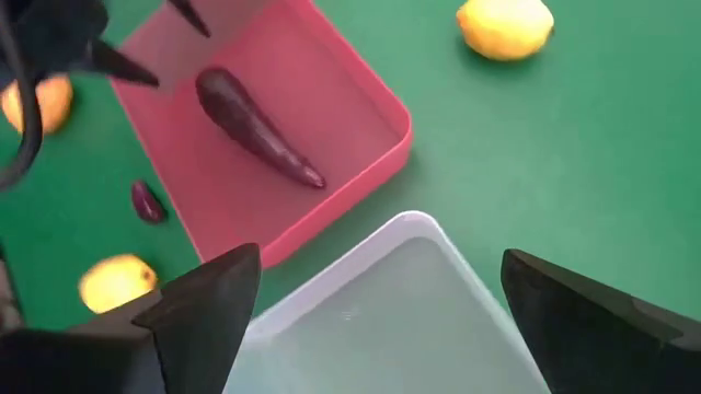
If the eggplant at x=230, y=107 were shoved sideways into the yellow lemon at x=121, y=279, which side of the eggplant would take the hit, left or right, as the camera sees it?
Left
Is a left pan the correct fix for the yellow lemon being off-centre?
Yes
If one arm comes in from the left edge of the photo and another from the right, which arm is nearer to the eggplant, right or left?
Left
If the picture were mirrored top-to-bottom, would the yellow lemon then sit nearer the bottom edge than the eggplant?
No
